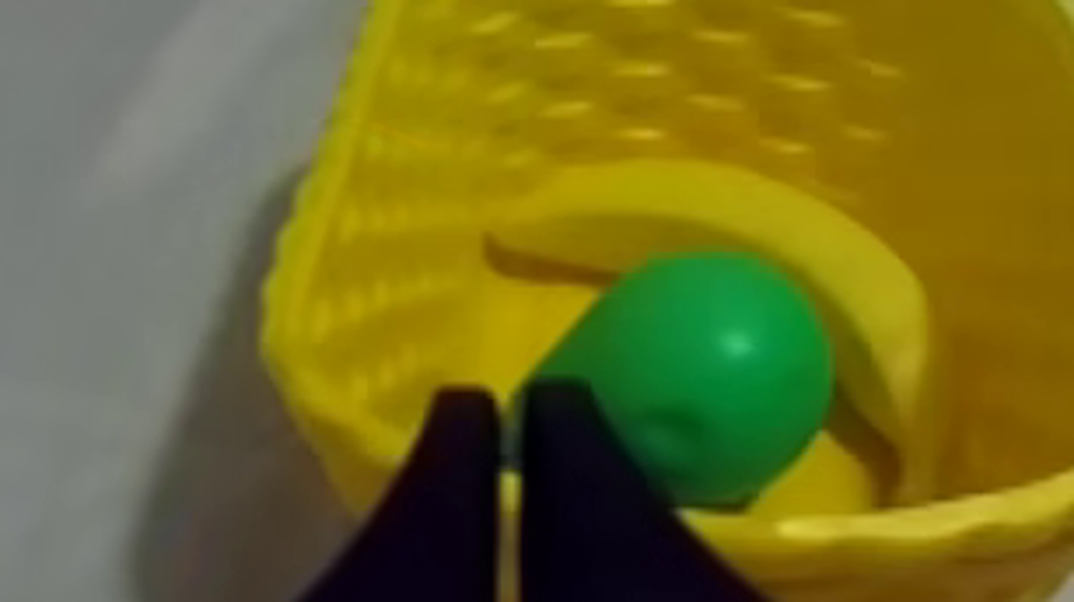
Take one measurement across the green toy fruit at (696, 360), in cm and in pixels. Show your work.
Actual size ≈ 6.1 cm
Edge pixels: (610, 287), (801, 450)
Size in the image = √((801 - 610)² + (450 - 287)²) = 251 px
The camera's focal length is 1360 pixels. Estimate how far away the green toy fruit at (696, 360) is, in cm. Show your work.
Depth = focal length × actual size / size in the image = 1360 × 6.1 / 251 = 33.1 cm
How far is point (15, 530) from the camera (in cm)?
34.4
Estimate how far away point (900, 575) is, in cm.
20.8
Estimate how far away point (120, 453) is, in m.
0.365
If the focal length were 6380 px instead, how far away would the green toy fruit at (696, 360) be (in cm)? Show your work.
Depth = focal length × actual size / size in the image = 6380 × 6.1 / 251 = 155.1 cm
